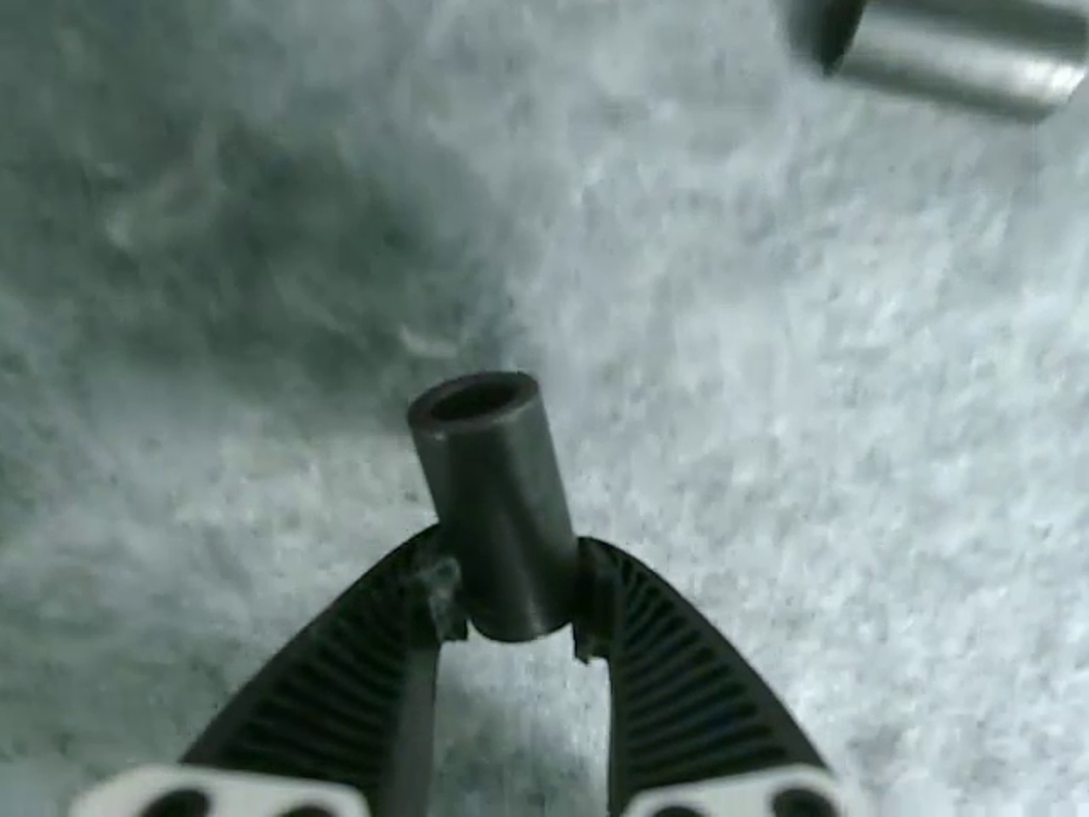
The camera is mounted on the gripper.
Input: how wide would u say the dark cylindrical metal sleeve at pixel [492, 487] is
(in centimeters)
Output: approx. 2 cm
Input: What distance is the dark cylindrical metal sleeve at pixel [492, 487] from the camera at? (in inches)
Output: approx. 4 in
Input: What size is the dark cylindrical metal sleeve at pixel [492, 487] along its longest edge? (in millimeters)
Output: approx. 41 mm
